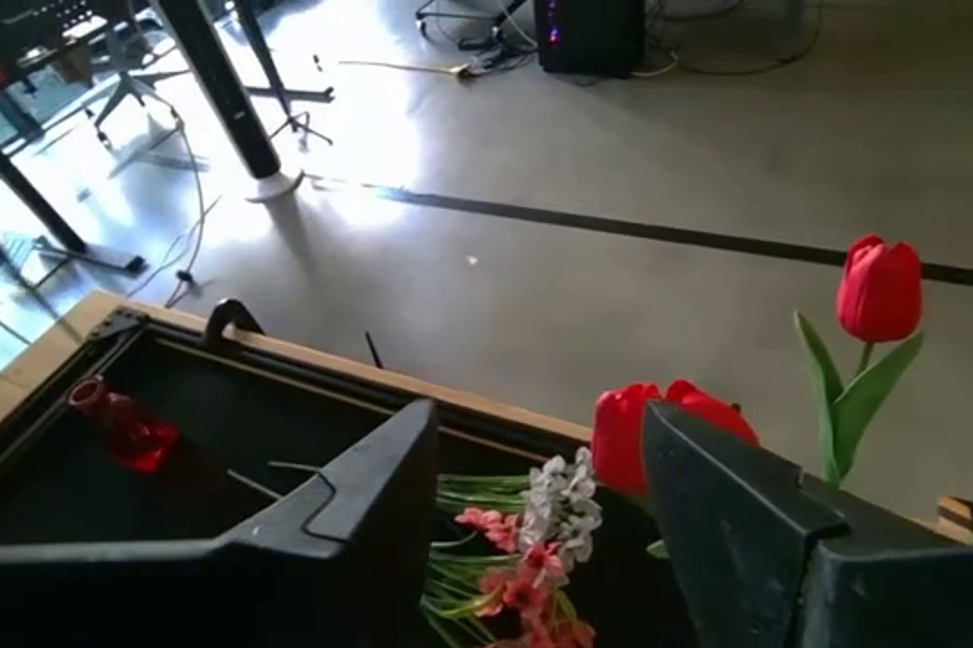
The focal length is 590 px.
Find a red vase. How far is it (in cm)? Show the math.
Pixel: (139, 438)
Endpoints: (70, 393), (164, 456)
Span in pixels = sqrt((164 - 70)^2 + (456 - 393)^2) = 113 px
Physical span: about 11.2 cm
Distance = focal length * physical span / span in pixels = 590 * 11.2 / 113 = 58.5 cm
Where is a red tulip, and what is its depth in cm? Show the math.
Pixel: (880, 288)
Endpoints: (879, 238), (879, 341)
Span in pixels = 341 - 238 = 103 px
Physical span: about 4.5 cm
Distance = focal length * physical span / span in pixels = 590 * 4.5 / 103 = 25.8 cm
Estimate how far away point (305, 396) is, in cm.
66.8
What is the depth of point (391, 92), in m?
3.075
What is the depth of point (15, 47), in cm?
185.6
